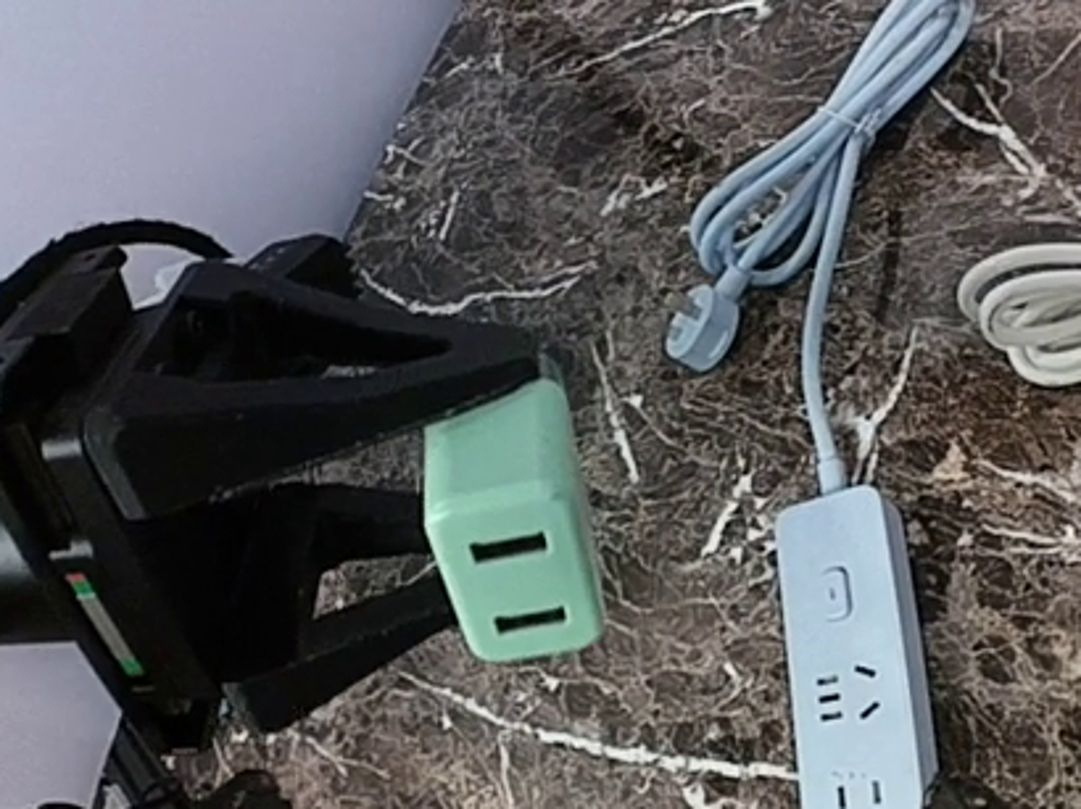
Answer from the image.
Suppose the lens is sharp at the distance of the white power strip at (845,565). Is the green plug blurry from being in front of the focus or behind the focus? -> in front of the focus
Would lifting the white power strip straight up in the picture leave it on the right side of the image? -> yes
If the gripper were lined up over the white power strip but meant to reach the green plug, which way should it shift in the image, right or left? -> left
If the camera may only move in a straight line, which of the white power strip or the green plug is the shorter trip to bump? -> the green plug
